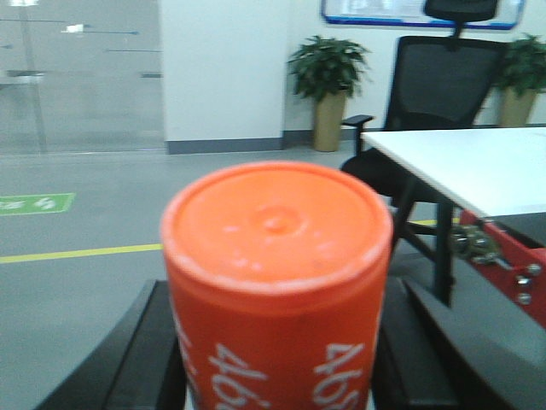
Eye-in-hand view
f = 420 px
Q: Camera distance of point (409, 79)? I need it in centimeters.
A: around 229.4 centimeters
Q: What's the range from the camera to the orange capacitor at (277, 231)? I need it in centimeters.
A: around 8.2 centimeters
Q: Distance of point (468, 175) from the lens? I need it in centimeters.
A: around 109.2 centimeters
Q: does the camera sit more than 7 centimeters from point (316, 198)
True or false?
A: true
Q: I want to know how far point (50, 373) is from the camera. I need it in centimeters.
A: around 143.5 centimeters
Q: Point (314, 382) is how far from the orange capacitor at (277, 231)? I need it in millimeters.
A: around 28 millimeters
